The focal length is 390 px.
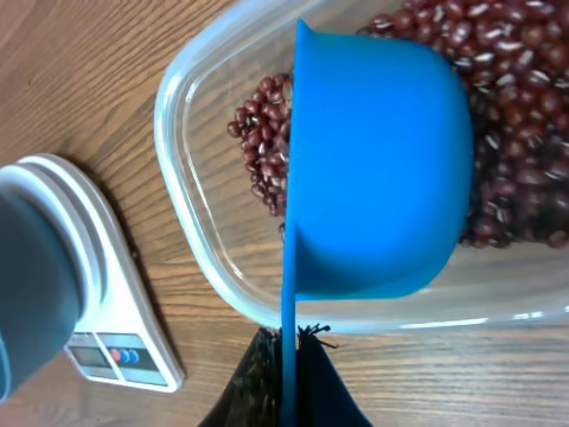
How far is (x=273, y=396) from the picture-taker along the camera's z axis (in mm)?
62

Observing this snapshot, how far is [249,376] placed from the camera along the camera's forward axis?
0.225ft

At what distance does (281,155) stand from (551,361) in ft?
0.507

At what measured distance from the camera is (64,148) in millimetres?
324

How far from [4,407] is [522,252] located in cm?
78.9

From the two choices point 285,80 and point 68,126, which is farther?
point 68,126

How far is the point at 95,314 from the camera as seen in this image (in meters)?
0.320

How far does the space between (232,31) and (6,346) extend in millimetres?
237

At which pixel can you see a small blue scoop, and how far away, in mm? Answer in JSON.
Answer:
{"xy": [376, 178], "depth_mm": 97}

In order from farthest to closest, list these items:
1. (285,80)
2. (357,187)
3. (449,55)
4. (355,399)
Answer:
(355,399) > (285,80) > (449,55) > (357,187)

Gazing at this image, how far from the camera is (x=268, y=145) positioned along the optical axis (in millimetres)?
170

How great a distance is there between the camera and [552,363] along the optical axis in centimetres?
17.1

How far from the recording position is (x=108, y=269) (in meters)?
0.301

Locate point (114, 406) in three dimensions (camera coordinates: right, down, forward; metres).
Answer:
(-0.185, 0.210, 0.422)

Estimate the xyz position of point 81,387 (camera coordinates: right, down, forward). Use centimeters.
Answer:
(-23.7, 20.3, 45.4)

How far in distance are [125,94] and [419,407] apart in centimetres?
27.3

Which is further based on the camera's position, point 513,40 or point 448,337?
point 448,337

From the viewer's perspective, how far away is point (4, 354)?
240 mm

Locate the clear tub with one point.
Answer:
[196,246]
